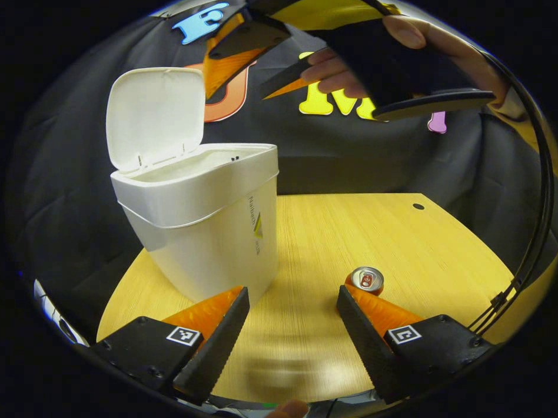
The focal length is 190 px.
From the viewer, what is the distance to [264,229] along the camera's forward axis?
26.6 cm

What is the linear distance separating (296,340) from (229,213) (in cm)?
24.7

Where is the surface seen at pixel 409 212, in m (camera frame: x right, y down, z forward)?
(0.457, 0.011, 0.550)

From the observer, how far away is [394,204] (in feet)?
1.990

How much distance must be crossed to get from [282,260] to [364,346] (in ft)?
1.129

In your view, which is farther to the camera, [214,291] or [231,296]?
[214,291]

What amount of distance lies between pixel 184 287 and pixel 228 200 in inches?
7.18

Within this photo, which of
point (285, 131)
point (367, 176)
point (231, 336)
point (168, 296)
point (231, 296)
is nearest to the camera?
point (231, 336)

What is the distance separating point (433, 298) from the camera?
0.238m

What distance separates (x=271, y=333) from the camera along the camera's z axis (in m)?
0.246

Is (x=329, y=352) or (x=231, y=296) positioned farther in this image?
(x=329, y=352)

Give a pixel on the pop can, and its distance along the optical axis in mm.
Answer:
[366, 280], 227 mm

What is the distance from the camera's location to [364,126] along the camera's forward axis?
1.758 feet

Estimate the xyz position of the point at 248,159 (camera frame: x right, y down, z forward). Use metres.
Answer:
(-0.033, -0.060, 0.192)

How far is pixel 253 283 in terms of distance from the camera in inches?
10.76

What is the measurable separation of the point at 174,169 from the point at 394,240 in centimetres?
53.6

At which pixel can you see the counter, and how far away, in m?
[391,233], 0.462 m

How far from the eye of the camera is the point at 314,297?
0.310 meters

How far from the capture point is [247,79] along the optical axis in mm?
456
